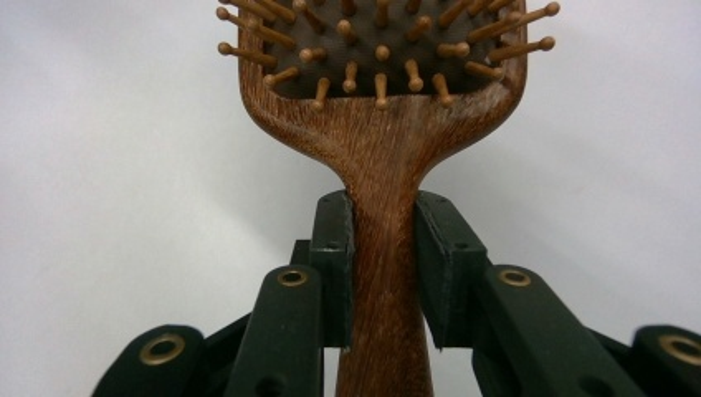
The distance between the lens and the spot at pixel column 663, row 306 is 6.2 inches.
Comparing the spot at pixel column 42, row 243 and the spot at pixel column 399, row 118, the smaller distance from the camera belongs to the spot at pixel column 399, row 118.
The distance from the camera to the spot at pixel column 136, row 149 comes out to 7.9 inches.
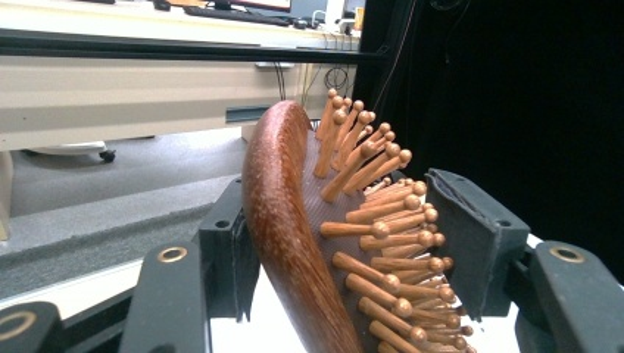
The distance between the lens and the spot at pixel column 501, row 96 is 45.1 inches.
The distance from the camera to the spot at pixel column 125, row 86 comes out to 42.2 inches.
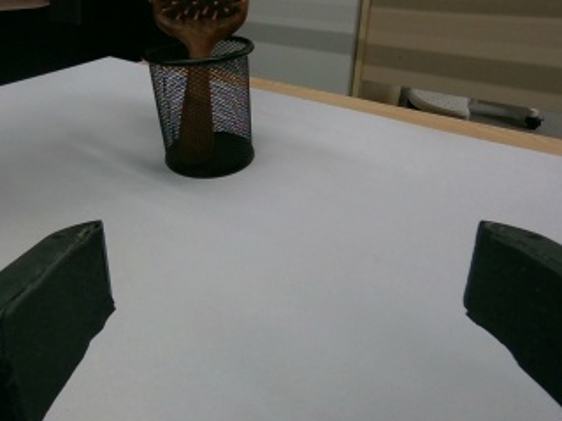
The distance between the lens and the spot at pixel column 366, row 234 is 10.6 inches.
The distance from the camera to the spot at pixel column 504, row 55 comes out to 48.4 inches.
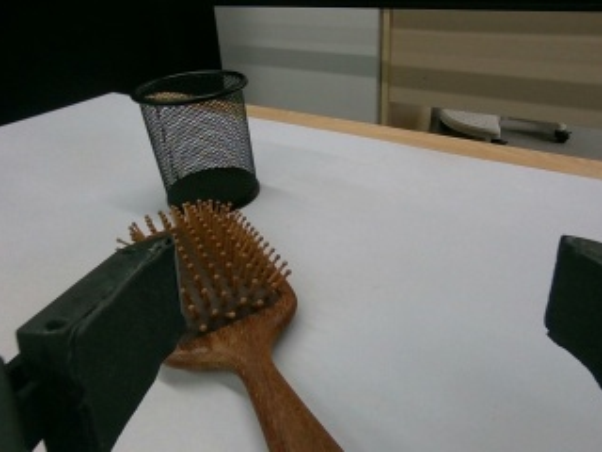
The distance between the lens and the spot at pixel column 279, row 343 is 9.0 inches.
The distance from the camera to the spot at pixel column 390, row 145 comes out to 17.5 inches.
